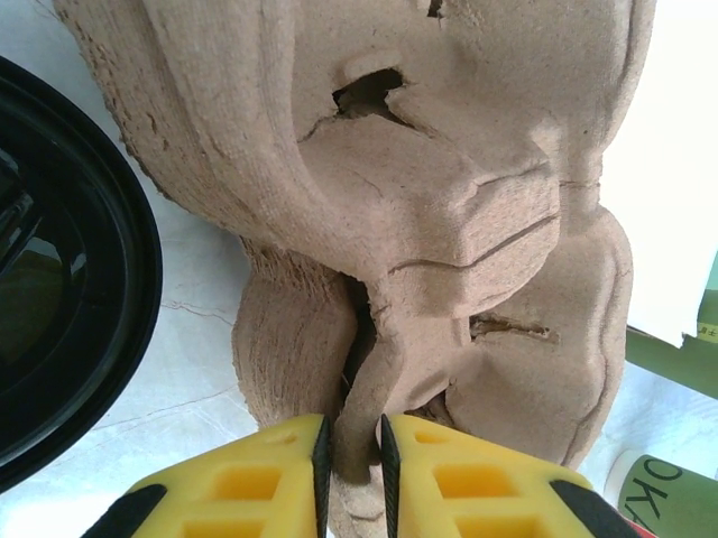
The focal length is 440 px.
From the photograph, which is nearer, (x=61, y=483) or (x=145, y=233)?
(x=145, y=233)

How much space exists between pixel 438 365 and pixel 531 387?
35 mm

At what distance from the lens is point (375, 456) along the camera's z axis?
0.293ft

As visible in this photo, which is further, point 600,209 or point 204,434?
point 204,434

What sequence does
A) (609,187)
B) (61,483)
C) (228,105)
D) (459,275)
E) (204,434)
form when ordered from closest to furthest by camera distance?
(228,105) < (459,275) < (61,483) < (204,434) < (609,187)

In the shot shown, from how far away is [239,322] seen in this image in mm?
124

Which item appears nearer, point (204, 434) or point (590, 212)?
point (590, 212)

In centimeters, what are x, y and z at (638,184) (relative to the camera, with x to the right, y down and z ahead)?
(14.0, -4.2, 21.3)

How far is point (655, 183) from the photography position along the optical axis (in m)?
0.223

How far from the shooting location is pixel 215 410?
17.5cm

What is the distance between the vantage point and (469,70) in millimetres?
116

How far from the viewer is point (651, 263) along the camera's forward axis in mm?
238

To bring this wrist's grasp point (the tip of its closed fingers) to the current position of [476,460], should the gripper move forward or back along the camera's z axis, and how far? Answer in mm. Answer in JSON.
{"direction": "back", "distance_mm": 24}

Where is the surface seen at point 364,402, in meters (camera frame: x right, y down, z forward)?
(0.002, 0.025, 0.082)

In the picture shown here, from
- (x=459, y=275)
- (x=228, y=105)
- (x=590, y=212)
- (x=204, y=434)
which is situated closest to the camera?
(x=228, y=105)

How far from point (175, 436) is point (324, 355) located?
110mm

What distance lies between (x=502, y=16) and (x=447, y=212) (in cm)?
6.1

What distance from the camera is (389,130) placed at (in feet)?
0.323

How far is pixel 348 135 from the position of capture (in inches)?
3.95

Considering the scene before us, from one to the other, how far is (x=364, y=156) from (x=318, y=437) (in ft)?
0.189

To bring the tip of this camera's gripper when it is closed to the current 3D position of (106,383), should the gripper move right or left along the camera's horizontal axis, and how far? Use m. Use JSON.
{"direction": "left", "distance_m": 0.059}

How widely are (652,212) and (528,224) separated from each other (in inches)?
7.01

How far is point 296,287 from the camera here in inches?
3.90

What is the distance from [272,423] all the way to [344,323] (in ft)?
0.148

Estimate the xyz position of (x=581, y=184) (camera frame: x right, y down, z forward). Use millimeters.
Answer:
(56, -21, 108)

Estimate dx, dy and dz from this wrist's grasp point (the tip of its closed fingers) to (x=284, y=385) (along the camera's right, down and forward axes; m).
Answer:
(-0.017, -0.009, 0.009)

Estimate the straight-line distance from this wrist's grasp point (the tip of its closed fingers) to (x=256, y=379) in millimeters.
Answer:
36
